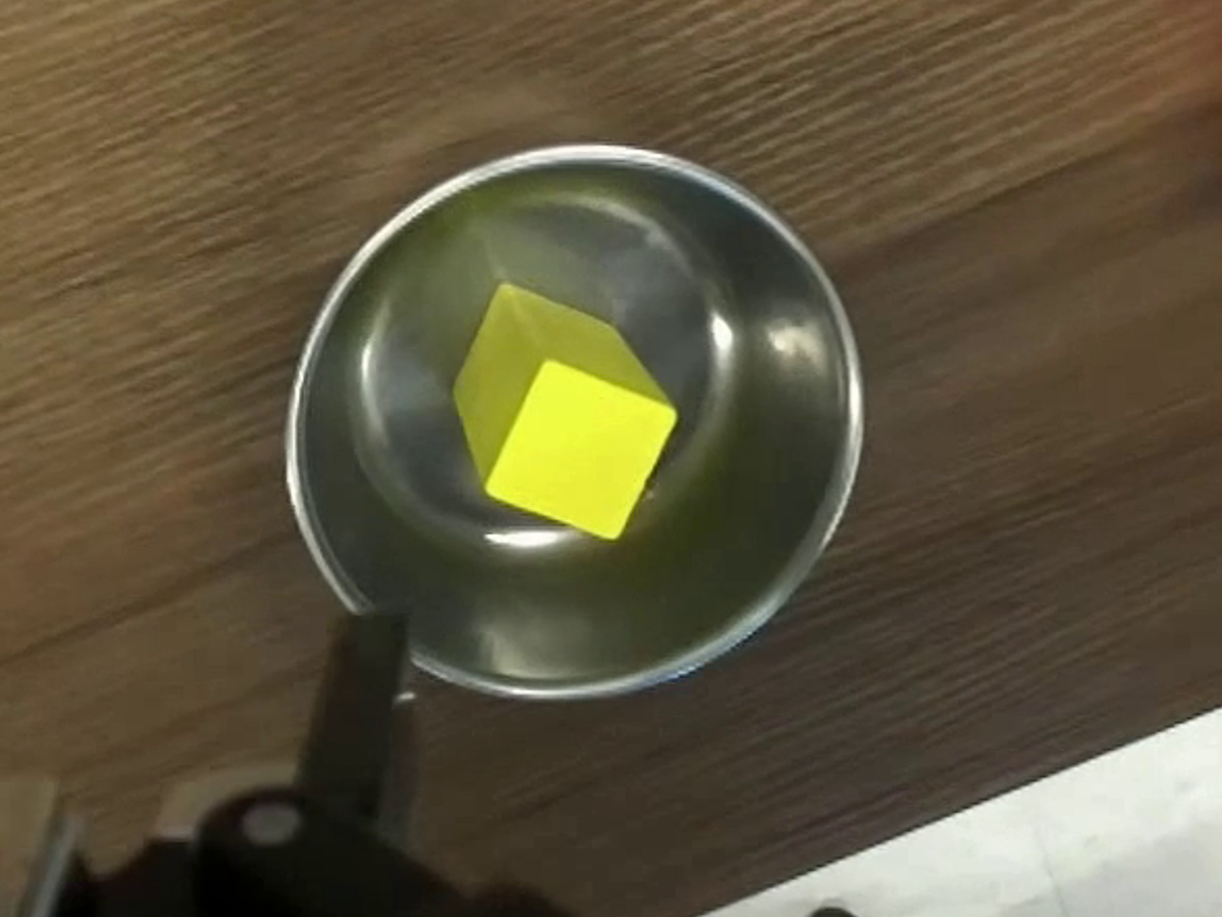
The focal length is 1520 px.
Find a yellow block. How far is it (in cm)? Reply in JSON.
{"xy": [564, 408], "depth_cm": 29.5}
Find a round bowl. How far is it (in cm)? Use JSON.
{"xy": [553, 610], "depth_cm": 36.9}
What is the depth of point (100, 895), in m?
0.115
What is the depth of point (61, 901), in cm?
10.5
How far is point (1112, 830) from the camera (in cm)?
149.4
